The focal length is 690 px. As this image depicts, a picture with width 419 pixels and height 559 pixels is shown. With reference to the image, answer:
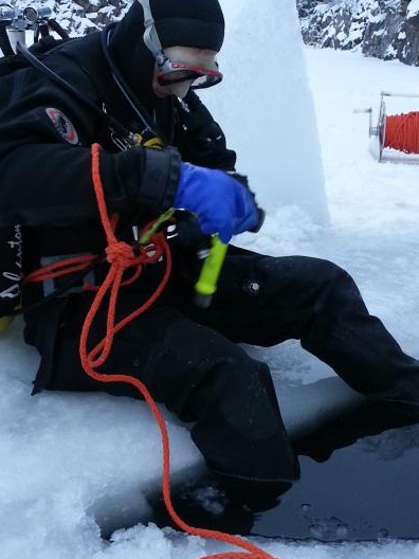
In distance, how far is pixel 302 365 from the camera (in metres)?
2.59

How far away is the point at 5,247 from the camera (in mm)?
2123

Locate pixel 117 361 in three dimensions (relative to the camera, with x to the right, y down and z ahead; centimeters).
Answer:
(-28, 24, 209)

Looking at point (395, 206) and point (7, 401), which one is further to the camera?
point (395, 206)

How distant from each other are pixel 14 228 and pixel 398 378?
131cm

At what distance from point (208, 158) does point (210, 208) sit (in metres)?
0.86

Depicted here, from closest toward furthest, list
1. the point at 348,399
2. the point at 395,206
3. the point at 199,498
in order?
the point at 199,498 < the point at 348,399 < the point at 395,206

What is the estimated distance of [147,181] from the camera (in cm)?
189

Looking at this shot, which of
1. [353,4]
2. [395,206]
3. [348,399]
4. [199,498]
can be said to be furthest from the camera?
[353,4]

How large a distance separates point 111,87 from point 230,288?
787mm

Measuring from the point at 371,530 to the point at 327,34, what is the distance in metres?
34.4

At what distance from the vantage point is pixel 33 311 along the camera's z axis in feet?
7.51

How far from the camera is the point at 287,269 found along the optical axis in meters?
2.35

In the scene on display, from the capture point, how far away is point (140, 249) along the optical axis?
2124mm

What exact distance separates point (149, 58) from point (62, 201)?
60 centimetres

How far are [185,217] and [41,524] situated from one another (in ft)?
3.05

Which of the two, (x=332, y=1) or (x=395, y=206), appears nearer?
(x=395, y=206)

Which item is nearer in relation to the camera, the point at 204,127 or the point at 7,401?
the point at 7,401

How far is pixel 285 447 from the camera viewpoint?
1.89 m

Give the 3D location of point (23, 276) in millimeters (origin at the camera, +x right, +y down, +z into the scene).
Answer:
(-608, -10, 2241)

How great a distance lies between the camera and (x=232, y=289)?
238cm

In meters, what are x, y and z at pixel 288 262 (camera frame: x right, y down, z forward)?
(0.27, -0.06, 2.38)

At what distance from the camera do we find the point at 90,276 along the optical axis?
2207mm
